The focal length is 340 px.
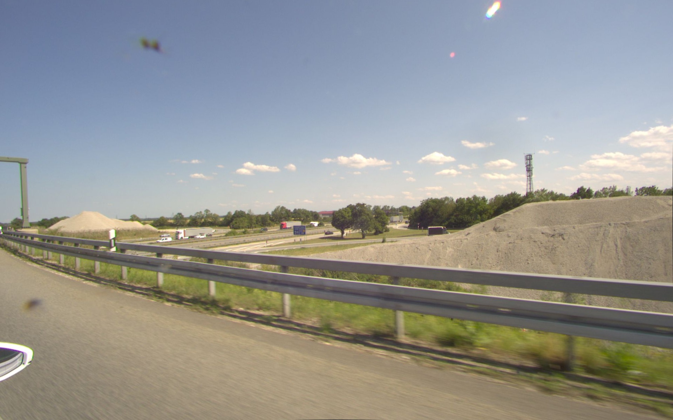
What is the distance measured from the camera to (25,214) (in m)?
33.0

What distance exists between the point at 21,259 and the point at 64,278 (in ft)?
25.2

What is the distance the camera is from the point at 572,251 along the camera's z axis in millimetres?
29617

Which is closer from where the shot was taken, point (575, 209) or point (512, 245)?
point (512, 245)

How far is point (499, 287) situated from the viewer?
29.7 metres

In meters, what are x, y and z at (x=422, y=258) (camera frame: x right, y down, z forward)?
(9.43, 4.46, 37.90)

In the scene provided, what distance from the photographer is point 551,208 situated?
4078cm

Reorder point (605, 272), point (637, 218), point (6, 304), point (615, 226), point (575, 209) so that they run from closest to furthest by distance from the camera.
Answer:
point (6, 304) < point (605, 272) < point (615, 226) < point (637, 218) < point (575, 209)

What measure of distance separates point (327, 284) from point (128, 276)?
2731 cm

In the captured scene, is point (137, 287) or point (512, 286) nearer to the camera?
point (137, 287)

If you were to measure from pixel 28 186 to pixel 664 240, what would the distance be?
55.4 metres

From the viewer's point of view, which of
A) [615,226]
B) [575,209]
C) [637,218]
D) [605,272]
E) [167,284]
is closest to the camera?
[167,284]

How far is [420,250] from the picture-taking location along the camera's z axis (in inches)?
1537

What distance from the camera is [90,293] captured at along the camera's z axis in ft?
24.4

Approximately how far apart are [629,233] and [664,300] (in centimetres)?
723

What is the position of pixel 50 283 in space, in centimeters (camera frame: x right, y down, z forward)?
(-714, 162, 857)

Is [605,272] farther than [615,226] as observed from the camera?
No

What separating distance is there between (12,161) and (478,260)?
45.4 meters

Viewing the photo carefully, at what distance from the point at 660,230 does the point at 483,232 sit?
17270mm

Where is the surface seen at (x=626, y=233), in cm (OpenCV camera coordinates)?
(2398, 138, 2853)

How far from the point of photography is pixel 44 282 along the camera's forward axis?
8751 millimetres

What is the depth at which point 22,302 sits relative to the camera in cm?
659

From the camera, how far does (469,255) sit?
3515cm
